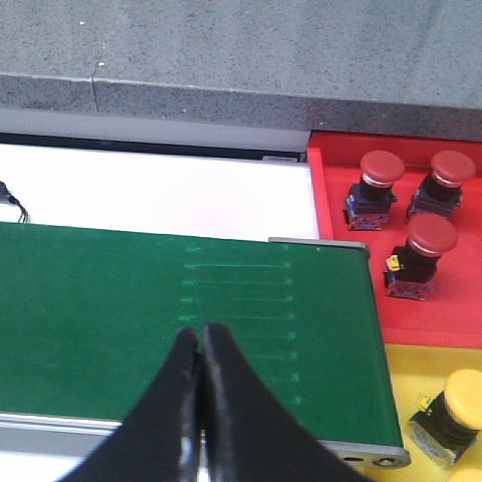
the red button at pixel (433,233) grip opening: 3.6cm
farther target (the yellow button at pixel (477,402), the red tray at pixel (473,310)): The red tray
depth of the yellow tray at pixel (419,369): 38.6cm
